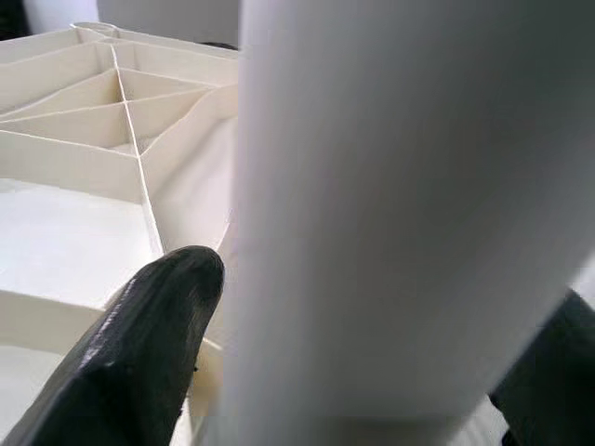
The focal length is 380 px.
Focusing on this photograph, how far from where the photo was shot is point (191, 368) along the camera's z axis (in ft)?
0.259

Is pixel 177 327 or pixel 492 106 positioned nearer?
pixel 492 106

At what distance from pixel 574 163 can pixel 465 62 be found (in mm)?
20

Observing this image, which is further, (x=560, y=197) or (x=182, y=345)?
(x=182, y=345)

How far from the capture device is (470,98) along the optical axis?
0.043 metres

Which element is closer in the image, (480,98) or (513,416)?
(480,98)

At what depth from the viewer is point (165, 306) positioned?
0.067 m

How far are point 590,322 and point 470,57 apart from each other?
49 millimetres

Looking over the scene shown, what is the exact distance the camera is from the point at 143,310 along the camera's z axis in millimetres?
63

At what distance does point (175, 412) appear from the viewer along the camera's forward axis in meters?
0.068

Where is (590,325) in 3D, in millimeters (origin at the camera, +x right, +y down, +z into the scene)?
(47, 18, 61)

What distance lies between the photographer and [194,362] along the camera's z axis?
0.263 ft

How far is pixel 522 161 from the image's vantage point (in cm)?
4.5

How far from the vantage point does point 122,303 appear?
6.8cm

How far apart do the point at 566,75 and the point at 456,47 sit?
0.042ft

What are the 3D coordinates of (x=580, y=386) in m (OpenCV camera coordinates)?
(0.048, 0.029, 0.064)
